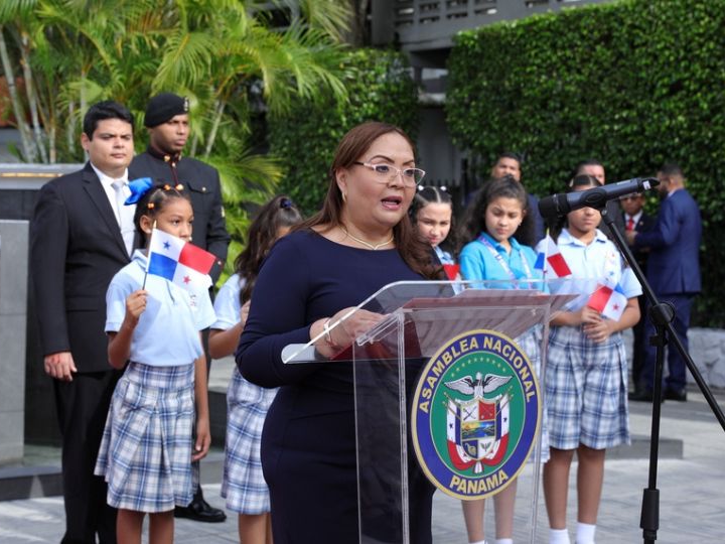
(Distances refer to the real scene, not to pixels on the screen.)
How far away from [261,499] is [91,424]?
0.85 metres

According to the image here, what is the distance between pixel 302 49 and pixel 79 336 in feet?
25.0

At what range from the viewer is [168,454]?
5.33 m

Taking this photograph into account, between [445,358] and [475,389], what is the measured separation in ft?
0.35

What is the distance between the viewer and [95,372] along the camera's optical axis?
579 centimetres

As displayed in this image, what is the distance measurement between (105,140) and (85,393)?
1115 millimetres

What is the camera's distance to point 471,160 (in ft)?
51.8

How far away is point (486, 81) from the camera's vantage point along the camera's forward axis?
15.1m

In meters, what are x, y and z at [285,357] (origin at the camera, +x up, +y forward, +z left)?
(-0.20, 3.04, 0.18)

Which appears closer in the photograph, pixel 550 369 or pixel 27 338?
pixel 550 369

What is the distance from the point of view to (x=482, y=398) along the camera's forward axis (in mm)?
2998

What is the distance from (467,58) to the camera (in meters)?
15.5

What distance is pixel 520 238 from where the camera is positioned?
6667 mm

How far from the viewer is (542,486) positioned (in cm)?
673

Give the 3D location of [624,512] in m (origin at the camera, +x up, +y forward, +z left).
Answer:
(-1.35, 7.41, -1.47)

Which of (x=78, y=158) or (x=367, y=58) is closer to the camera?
(x=78, y=158)

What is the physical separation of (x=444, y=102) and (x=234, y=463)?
1198 cm

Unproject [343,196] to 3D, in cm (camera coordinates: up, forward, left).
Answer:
(19, 343, 5)

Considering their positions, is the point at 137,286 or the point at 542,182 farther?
the point at 542,182

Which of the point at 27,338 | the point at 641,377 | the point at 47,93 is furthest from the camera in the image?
the point at 47,93

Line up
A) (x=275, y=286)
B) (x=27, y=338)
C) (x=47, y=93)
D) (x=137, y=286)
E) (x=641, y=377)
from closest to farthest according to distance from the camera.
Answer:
(x=275, y=286), (x=137, y=286), (x=27, y=338), (x=641, y=377), (x=47, y=93)

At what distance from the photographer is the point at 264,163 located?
13.4 m

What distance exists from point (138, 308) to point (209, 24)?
8.28m
